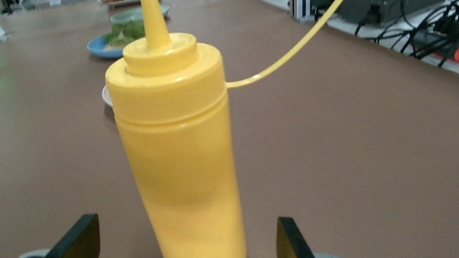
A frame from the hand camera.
Say whether I should move up or down, in my camera's view, to point at the bottle @ (167, 88).
up

